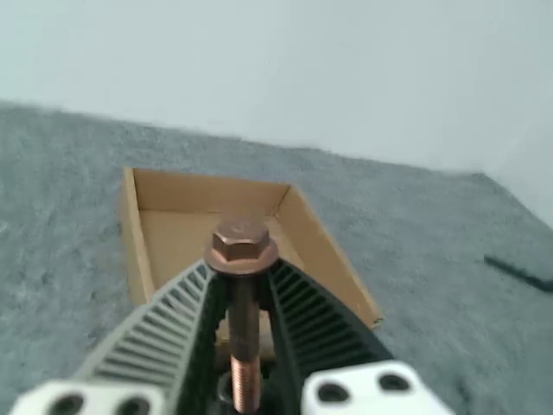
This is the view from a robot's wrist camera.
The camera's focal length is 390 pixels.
**Question:** Range to the copper-coloured hex-headed metal bolt at x=241, y=250? Use a full sentence.
**Answer:** The range from the camera to the copper-coloured hex-headed metal bolt at x=241, y=250 is 11.3 centimeters.

**Question:** Range to the point at x=208, y=294? Use a full sentence.
**Answer:** The range from the camera to the point at x=208, y=294 is 10.6 centimeters.

**Question:** Range to the point at x=148, y=75? Use a full sentence.
**Answer:** The range from the camera to the point at x=148, y=75 is 48.9 centimeters.

